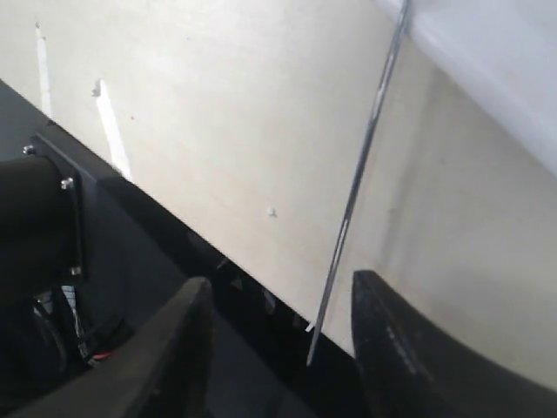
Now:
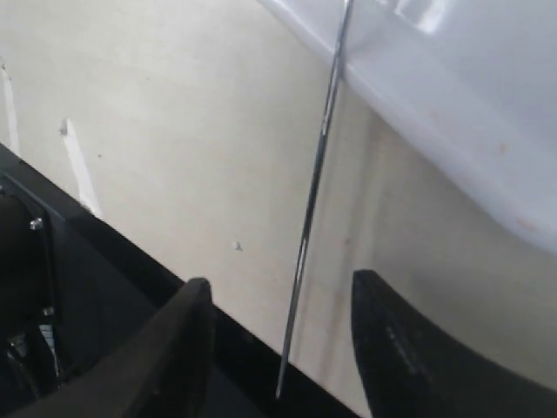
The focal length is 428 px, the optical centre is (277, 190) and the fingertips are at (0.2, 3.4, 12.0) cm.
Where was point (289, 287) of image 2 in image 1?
[327, 256]
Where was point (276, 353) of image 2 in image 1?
[308, 322]
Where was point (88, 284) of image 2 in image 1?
[116, 245]
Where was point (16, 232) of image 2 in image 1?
[45, 190]
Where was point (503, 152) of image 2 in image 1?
out of view
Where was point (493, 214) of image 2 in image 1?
out of view
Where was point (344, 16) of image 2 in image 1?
out of view
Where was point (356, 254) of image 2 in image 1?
[402, 225]
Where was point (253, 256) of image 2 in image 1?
[289, 223]
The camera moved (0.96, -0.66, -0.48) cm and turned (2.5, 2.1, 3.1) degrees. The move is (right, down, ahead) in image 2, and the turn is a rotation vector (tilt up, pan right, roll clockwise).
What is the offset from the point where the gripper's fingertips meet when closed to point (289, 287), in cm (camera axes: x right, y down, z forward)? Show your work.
Match in image 1: (327, 256)
Lens distortion: small
Without the rotation = (327, 256) rotated by (-2.5, -2.1, -3.1) degrees = (315, 273)
Shift in x = 315 − 289 = 26 px
Pixels from centre = 315 − 277 = 38 px
Depth = (focal length × move right − pixels from centre × move ahead) ÷ shift = (428 × 0.96 − 38 × (-0.48)) ÷ 26 = (410.88 − (-18.24)) ÷ 26 = 429.12 ÷ 26 = 16.5 cm
Right of the camera = (x − centre x) × depth ÷ focal length = (289 − 277) × 16.5 ÷ 428 = 0.5 cm
Down from the camera = (y − centre y) × depth ÷ focal length = (287 − 190) × 16.5 ÷ 428 = 3.7 cm
From the fingertips = (right, down, depth) − fingertips = (0.5, 3.7, 16.5) − (0.2, 3.4, 12.0) = (0.3, 0.3, 4.5) cm
Between the fingers? no
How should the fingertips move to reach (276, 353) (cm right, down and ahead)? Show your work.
Match in image 1: (308, 322)
Lens distortion: small
Without the rotation = (308, 322) rotated by (-2.5, -2.1, -3.1) degrees = (300, 341)
Shift in x = 300 − 276 = 24 px
Pixels from centre = 300 − 277 = 23 px
Depth = (focal length × move right − pixels from centre × move ahead) ÷ shift = (428 × 0.96 − 23 × (-0.48)) ÷ 24 = (410.88 − (-11.04)) ÷ 24 = 421.92 ÷ 24 = 17.6 cm
Right of the camera = (x − centre x) × depth ÷ focal length = (276 − 277) × 17.6 ÷ 428 = 0.0 cm
Down from the camera = (y − centre y) × depth ÷ focal length = (353 − 190) × 17.6 ÷ 428 = 6.7 cm
From the fingertips = (right, down, depth) − fingertips = (0.0, 6.7, 17.6) − (0.2, 3.4, 12.0) = (-0.2, 3.3, 5.6) cm
Between the fingers? no
